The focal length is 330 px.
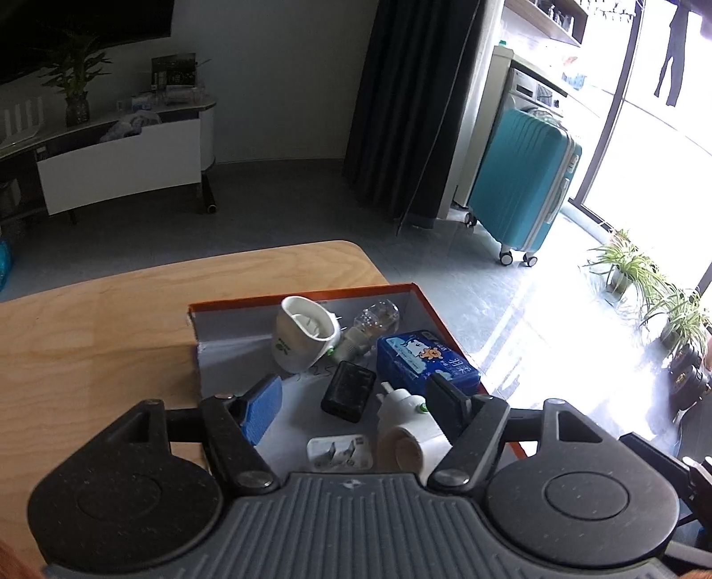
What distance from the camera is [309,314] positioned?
260mm

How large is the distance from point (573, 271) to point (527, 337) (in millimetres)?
723

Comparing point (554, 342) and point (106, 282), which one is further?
point (554, 342)

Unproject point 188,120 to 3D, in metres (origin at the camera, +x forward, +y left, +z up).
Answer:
(0.775, 0.486, 0.544)

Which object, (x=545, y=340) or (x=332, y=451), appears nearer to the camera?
(x=332, y=451)

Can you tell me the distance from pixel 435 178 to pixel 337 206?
0.410m

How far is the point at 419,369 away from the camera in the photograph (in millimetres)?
232

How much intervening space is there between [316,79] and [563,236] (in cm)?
157.1

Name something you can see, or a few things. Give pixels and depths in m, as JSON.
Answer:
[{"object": "teal suitcase", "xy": [523, 178], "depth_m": 1.032}, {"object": "orange-rimmed box", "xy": [307, 298], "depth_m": 0.279}, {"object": "black block", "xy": [348, 391], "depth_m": 0.243}, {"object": "dark curtain", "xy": [414, 103], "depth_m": 0.967}, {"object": "white wall charger", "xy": [341, 452], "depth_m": 0.179}, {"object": "wooden tabletop", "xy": [98, 330], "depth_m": 0.256}]

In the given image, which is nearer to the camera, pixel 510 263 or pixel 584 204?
pixel 510 263

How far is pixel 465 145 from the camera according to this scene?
112.2cm

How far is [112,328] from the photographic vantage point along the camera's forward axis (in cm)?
26.3

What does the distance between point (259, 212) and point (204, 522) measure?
4.029 ft

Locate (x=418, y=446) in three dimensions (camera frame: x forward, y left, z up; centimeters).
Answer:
(15.5, -3.2, -7.0)

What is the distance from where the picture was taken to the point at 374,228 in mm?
1216

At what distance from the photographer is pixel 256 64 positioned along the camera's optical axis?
3.376 feet

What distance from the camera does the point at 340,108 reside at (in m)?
1.316

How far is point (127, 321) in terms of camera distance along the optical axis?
273 mm
